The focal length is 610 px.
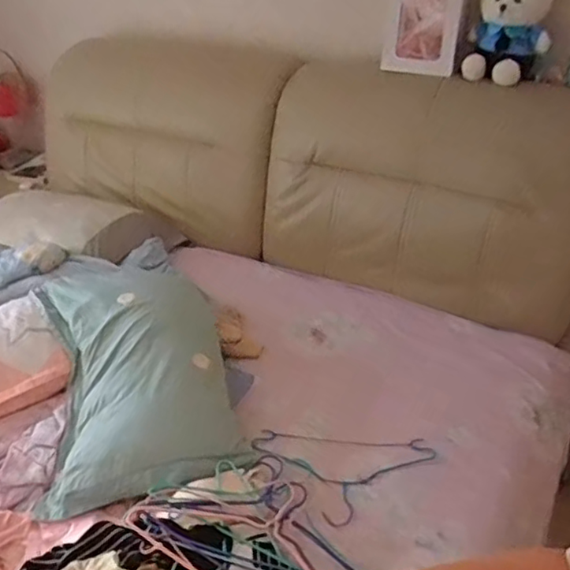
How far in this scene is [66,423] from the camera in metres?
1.24

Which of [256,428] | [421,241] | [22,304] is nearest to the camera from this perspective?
[256,428]

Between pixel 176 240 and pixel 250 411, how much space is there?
799mm

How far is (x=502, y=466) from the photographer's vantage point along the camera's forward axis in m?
1.30

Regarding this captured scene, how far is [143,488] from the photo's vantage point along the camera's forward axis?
1.15m

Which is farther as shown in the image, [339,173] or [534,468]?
[339,173]

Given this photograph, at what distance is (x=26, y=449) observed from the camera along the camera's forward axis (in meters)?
1.22

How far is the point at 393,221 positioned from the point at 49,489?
1.06 metres

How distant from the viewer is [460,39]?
5.190 ft

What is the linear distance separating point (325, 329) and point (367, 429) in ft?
1.26

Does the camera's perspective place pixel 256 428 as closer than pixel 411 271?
Yes

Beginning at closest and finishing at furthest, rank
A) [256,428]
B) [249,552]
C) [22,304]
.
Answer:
1. [249,552]
2. [256,428]
3. [22,304]

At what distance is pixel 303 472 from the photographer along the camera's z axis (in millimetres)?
1210

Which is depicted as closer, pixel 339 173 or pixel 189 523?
pixel 189 523

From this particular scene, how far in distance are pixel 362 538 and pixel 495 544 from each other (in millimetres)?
301

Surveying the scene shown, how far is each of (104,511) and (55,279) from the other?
2.159 feet

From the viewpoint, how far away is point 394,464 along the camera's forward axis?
1241mm

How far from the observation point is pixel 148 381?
4.120ft

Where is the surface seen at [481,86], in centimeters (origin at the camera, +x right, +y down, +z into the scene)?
(52.1, -52.6, 164.7)

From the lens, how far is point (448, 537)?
44.20 inches

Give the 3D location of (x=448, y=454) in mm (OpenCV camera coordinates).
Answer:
(343, 355, 1260)

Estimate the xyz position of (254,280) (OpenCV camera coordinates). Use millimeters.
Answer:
(-92, -13, 1809)

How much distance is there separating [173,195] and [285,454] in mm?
1042
